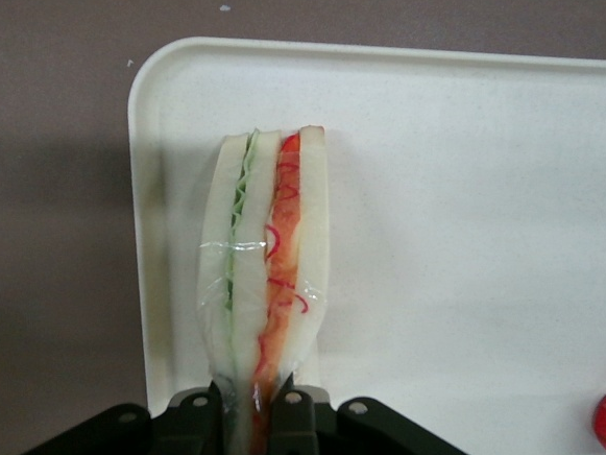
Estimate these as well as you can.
Compared with the bread wedge at column 262, row 254, the spot at column 572, row 195 is farther from the lens by 7 cm.
The straight-line distance between the spot at column 298, row 135 and the bread wedge at column 262, row 254 is 7 cm.
The tray at column 479, row 181 lies at roughly 21 cm from the camera.
The distance of the spot at column 600, row 14 from the tray at column 479, row 181 is about 10 cm.
Seen from the camera, the spot at column 535, row 384 lies further off than the spot at column 274, row 160 by about 6 cm.
Measured from the camera, the closer of the spot at column 600, row 14 and the spot at column 504, row 383 is the spot at column 600, row 14.
As far as I can tell, the spot at column 386, row 128 is 20 cm from the camera.
Relative to the camera, the spot at column 298, row 135 sits at a depth of 19 cm.
